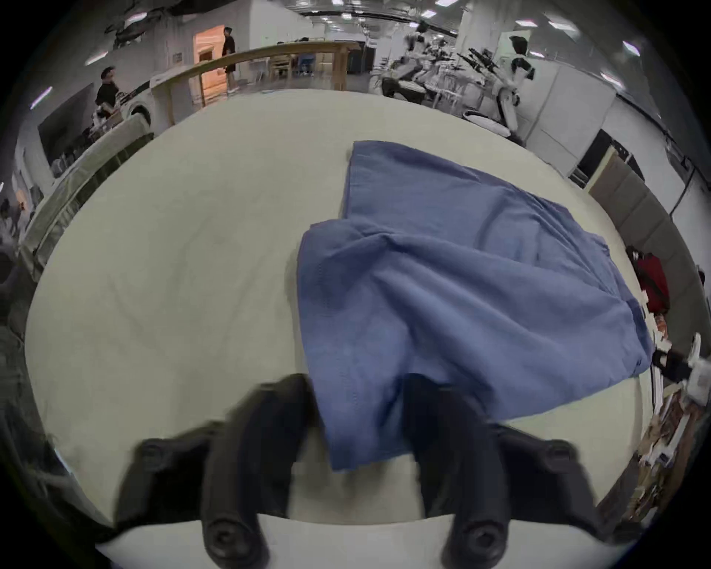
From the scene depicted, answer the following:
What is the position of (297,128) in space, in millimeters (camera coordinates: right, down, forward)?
(-110, -296, 316)

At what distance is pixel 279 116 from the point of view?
366 millimetres

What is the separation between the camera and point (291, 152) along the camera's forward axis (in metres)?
0.261

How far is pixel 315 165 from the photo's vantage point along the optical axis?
0.805 ft

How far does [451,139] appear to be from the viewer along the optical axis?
37.8cm

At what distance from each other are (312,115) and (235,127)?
0.572 feet

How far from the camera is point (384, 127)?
348 mm

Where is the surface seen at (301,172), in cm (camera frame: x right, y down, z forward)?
(-6.8, -14.3, 23.7)

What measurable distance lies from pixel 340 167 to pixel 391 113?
0.381m

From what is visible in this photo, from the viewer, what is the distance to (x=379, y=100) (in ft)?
1.790

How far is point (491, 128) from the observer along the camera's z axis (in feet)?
4.767

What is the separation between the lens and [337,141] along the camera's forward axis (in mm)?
286

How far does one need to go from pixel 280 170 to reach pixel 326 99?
19.31 inches

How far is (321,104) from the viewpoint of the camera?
0.439 metres

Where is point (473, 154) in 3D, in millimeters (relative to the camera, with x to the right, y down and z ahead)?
(250, -279, 347)

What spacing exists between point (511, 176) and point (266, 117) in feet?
1.845
